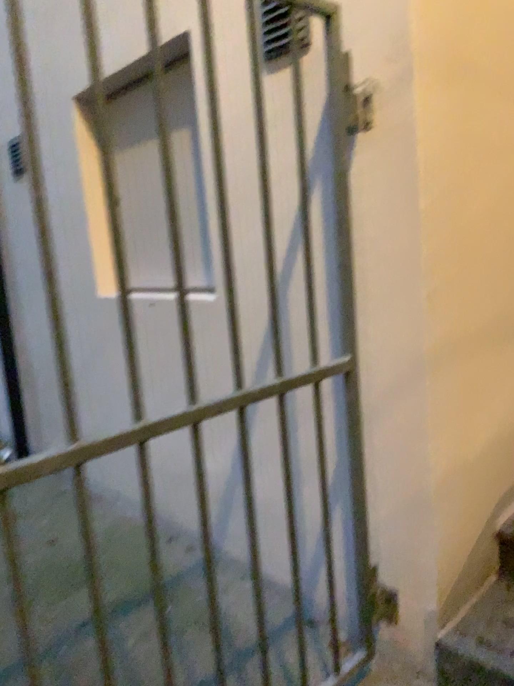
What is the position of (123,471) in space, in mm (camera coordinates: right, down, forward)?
(-592, 607, 2568)

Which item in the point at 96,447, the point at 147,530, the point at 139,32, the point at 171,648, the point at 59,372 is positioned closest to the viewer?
the point at 96,447

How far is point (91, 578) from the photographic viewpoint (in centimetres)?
159

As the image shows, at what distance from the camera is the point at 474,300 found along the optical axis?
150cm

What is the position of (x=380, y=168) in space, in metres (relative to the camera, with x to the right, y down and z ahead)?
(0.30, -0.41, 1.40)

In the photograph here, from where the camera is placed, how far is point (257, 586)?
1.75m

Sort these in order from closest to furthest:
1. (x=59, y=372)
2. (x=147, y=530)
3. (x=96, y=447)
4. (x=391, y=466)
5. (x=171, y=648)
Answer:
(x=96, y=447) < (x=147, y=530) < (x=391, y=466) < (x=171, y=648) < (x=59, y=372)

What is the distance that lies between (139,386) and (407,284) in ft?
4.32

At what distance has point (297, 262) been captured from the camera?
1688 mm

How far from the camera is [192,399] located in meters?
2.21

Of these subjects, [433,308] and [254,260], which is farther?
[254,260]

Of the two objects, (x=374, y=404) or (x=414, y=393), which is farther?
(x=374, y=404)

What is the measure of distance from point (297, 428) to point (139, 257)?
3.59 feet

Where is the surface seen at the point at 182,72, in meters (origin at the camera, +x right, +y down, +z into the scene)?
(-0.23, -0.81, 1.77)

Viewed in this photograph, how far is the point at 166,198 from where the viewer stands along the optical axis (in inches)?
45.7

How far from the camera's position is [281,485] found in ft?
6.22

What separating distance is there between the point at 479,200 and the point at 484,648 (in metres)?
1.13

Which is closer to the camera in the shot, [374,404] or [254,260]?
[374,404]

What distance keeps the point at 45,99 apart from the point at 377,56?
5.71ft

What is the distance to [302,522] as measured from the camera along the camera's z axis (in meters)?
1.78

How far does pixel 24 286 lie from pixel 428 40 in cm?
264

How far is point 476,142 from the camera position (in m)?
1.49

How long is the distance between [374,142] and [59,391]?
8.04 ft
